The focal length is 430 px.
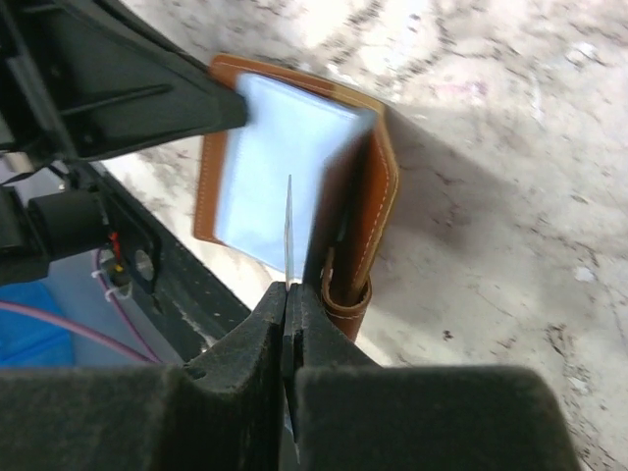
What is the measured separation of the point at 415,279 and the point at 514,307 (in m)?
0.045

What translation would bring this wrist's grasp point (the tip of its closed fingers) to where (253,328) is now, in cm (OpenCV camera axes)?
(-0.6, 0.2, -4.9)

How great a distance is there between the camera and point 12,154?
172mm

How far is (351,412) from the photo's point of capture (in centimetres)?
3.2

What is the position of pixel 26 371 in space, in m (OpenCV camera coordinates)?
(-0.023, 0.011, 0.034)

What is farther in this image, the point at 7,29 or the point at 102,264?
the point at 102,264

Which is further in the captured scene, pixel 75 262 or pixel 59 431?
pixel 75 262

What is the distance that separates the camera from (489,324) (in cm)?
18.1

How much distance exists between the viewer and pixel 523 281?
16.5 cm

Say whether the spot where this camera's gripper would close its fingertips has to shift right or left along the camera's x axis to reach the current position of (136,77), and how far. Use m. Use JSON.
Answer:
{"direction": "left", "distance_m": 0.070}

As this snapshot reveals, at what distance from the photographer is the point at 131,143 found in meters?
0.198

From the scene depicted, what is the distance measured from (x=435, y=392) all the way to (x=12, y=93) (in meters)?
0.210

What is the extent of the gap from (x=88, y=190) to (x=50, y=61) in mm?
269

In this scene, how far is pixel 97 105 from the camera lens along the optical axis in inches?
7.33

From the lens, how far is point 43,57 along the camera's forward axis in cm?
17.3

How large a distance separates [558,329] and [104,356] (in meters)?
0.618

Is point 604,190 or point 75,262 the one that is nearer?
point 604,190

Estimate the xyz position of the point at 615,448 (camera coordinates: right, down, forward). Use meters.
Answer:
(0.114, 0.081, 0.159)

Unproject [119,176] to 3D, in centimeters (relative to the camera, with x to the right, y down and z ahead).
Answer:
(-18.3, -5.6, 39.6)

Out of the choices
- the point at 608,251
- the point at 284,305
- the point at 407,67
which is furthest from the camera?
the point at 407,67

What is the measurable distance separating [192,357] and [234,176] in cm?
23.9

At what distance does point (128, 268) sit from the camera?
430 mm

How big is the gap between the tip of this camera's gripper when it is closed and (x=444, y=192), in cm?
7.8

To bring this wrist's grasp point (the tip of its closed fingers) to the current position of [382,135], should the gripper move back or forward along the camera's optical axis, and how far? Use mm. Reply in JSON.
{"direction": "forward", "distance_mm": 20}

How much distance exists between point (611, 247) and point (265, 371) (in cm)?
12.8

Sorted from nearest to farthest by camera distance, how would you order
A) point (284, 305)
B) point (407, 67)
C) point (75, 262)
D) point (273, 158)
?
point (284, 305) → point (407, 67) → point (273, 158) → point (75, 262)

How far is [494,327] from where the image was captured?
0.179m
